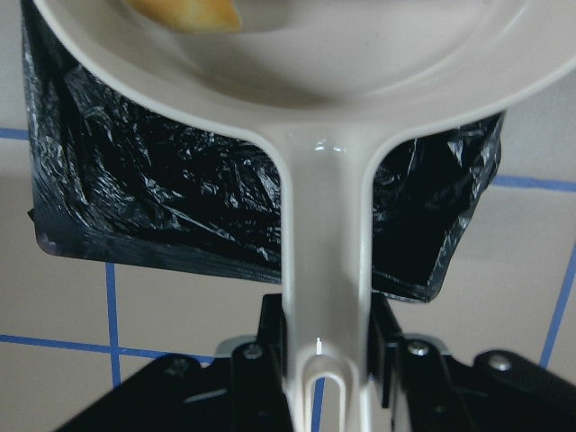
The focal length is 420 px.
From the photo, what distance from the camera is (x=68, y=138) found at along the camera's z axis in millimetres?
313

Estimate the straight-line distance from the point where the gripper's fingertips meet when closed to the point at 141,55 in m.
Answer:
0.12

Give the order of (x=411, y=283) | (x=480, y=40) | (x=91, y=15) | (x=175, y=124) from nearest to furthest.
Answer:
(x=91, y=15)
(x=480, y=40)
(x=411, y=283)
(x=175, y=124)

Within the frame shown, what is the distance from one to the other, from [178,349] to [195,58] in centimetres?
37.5

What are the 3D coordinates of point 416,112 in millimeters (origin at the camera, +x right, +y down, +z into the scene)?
(44, -38, 155)

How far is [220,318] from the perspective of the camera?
1.504 feet

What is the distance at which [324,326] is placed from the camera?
0.469ft

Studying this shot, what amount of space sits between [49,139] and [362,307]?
27.6 centimetres

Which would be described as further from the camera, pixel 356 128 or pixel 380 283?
pixel 380 283

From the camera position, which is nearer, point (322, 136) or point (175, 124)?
point (322, 136)

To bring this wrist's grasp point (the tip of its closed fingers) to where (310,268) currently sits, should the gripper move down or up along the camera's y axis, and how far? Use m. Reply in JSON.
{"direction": "up", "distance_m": 0.020}

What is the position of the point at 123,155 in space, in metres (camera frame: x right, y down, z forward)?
(-0.134, -0.047, 0.329)

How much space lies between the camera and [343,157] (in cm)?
14.4

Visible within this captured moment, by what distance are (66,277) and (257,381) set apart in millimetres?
435

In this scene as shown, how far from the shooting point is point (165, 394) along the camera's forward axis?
3.71 inches

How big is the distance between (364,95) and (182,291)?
335mm

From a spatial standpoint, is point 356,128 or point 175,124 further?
point 175,124

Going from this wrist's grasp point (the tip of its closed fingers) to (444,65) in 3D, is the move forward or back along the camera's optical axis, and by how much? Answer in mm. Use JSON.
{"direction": "forward", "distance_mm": 22}

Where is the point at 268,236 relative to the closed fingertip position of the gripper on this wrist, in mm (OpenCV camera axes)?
(-33, -21, 178)

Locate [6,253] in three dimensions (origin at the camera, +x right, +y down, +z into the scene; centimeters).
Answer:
(-31.0, 4.1, 45.1)

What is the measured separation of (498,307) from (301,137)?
383 millimetres

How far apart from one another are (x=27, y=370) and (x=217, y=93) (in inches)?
18.96

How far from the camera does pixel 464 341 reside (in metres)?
0.45

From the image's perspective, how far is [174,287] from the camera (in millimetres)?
451

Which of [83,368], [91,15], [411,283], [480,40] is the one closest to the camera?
[91,15]

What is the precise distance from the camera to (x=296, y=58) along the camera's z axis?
0.602ft

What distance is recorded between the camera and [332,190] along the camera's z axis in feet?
0.47
